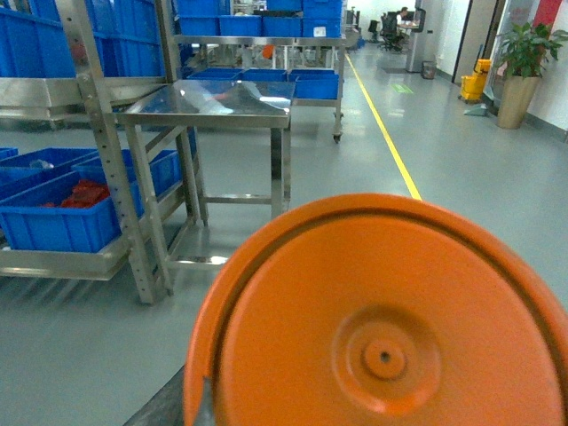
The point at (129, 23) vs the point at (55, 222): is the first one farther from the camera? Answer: Yep
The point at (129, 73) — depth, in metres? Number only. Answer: 1.38
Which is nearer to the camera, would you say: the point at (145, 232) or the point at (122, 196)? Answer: point at (122, 196)
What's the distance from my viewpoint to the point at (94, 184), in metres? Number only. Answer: 1.55
